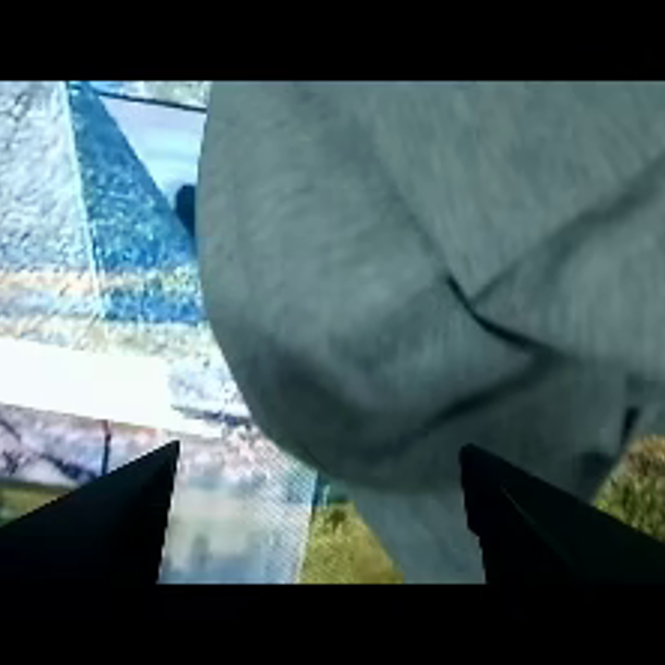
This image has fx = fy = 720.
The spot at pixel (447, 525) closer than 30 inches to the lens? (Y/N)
Y
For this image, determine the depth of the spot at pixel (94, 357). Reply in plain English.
The spot at pixel (94, 357) appears at a camera distance of 10.8 inches.
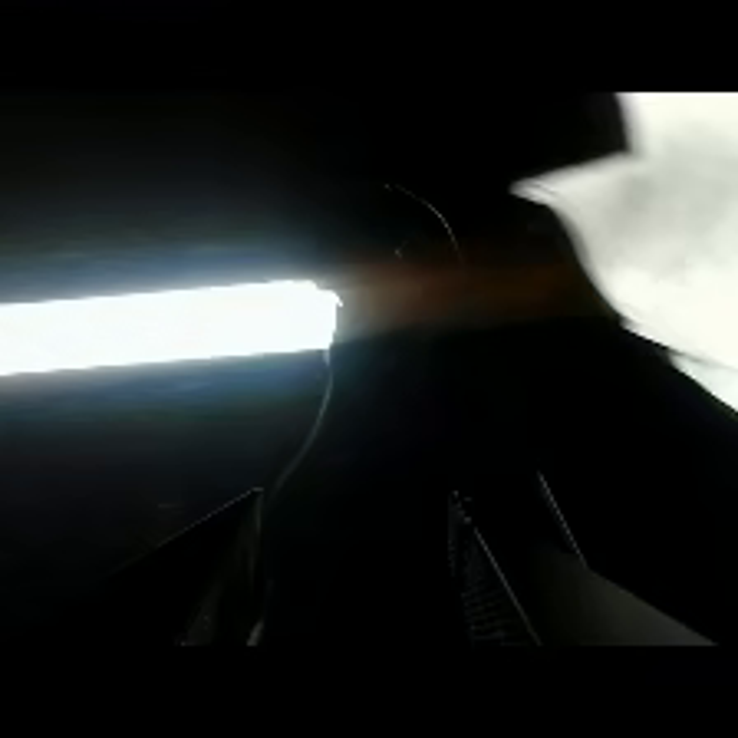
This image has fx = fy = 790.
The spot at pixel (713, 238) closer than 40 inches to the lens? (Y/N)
Y
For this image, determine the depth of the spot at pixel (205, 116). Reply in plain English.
The spot at pixel (205, 116) appears at a camera distance of 14.4 inches.
